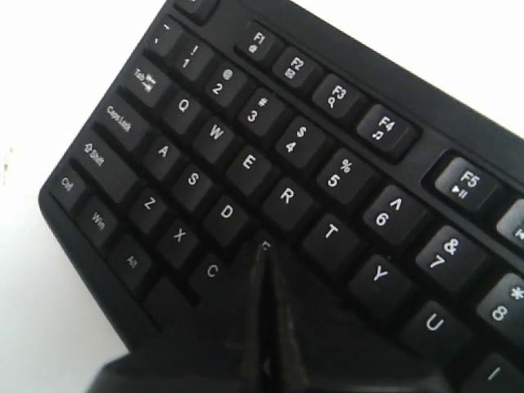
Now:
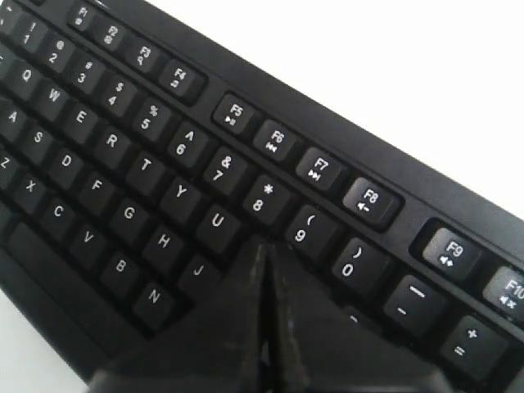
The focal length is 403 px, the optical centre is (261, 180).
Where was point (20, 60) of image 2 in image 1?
[176, 88]
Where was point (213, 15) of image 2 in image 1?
[411, 50]
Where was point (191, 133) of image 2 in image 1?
[398, 200]
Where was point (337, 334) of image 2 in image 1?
on the gripper
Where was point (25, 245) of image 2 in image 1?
[167, 303]
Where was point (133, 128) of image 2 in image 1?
[314, 184]
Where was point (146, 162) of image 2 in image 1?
[333, 229]
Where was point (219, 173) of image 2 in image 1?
[440, 260]
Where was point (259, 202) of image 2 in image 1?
[503, 309]
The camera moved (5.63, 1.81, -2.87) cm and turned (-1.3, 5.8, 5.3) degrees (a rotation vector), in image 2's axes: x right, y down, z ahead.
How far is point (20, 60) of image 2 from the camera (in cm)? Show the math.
Same point in image 1: (176, 88)
Lens distortion: small
With the camera's turn undone = (176, 88) rotated by (1.3, -5.8, -5.3) degrees = (123, 86)
Shift in x = 123 - 20 = 103 px
Pixels from centre = 123 - 261 = -138 px
Depth = (focal length × move right - pixels from centre × move ahead) / shift = (403 × 5.63 - (-138) × (-2.87)) / 103 = (2268.89 - 396.06) / 103 = 1872.83 / 103 = 18.2 cm
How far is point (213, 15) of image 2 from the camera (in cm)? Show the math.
Same point in image 1: (411, 50)
Lens distortion: small
With the camera's turn undone = (411, 50) rotated by (1.3, -5.8, -5.3) degrees = (355, 33)
Shift in x = 355 - 213 = 142 px
Pixels from centre = 355 - 261 = 94 px
Depth = (focal length × move right - pixels from centre × move ahead) / shift = (403 × 5.63 - 94 × (-2.87)) / 142 = (2268.89 - (-269.78)) / 142 = 2538.67 / 142 = 17.9 cm
